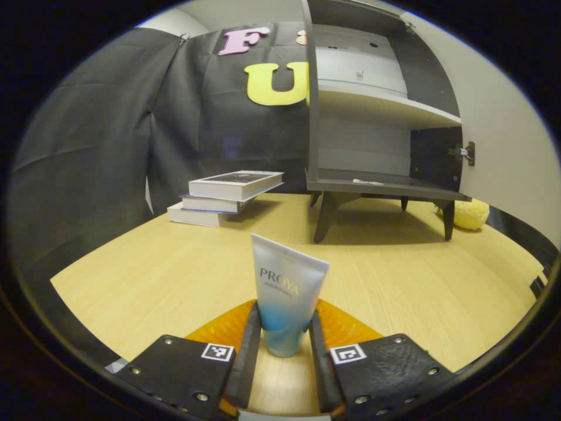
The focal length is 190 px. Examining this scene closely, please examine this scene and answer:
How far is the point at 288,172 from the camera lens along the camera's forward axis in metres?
0.808

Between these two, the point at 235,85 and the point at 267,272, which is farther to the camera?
the point at 235,85

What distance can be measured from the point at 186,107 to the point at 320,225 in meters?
0.898

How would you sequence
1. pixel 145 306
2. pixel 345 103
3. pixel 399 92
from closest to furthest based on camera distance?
pixel 145 306
pixel 345 103
pixel 399 92

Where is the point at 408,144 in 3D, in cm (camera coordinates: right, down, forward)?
(46.0, -27.3, 52.3)

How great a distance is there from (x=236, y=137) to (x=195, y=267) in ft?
2.221

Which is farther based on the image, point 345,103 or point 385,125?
point 385,125

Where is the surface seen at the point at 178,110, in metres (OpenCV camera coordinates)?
(-0.522, -0.572, 0.719)

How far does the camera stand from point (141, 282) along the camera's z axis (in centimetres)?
23.3

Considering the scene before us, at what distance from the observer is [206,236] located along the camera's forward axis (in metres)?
0.426

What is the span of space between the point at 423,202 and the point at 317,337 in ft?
3.030

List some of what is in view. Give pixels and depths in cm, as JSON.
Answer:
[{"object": "dark cabinet", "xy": [381, 186], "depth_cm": 31.2}, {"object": "wooden table", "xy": [157, 262], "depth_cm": 29.9}]

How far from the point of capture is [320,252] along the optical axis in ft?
1.174

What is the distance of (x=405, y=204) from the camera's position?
591 millimetres

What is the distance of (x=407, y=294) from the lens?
0.212m

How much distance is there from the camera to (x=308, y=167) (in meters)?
0.331

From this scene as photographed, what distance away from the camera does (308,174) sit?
0.333 meters

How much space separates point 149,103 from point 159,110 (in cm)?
8.7
